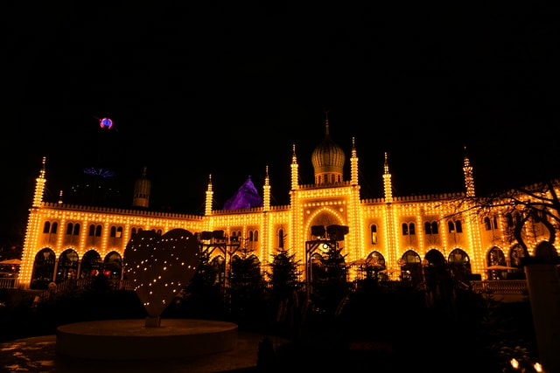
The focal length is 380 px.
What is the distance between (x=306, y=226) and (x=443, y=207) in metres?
12.9

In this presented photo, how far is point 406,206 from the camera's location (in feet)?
119

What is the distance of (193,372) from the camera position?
26.0 feet

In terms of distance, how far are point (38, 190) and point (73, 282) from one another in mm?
18688

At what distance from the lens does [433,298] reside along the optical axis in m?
12.4

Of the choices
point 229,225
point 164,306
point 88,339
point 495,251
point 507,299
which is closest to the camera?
point 88,339

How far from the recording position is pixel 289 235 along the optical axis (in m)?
39.1

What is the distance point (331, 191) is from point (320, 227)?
12.7 metres

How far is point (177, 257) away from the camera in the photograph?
1134cm

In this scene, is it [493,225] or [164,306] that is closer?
[164,306]

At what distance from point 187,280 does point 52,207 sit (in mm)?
33280

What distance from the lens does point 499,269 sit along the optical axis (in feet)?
95.0

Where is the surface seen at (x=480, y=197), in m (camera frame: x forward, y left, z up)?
(15.77, -8.31, -0.47)

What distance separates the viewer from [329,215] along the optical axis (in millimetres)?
37875

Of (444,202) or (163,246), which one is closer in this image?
(163,246)

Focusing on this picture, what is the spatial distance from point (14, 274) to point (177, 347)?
36.6 metres

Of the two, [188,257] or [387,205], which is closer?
[188,257]

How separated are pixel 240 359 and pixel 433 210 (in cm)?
3014

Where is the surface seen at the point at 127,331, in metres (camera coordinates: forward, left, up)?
(9.96, 3.99, -3.80)

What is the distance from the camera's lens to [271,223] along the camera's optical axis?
40812mm

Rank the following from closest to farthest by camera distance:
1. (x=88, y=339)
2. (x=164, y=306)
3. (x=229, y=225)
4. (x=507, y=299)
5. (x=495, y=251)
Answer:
(x=88, y=339) < (x=164, y=306) < (x=507, y=299) < (x=495, y=251) < (x=229, y=225)

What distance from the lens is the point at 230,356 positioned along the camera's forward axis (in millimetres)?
9531

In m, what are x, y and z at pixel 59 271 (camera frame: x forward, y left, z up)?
(37.09, 21.52, -8.27)
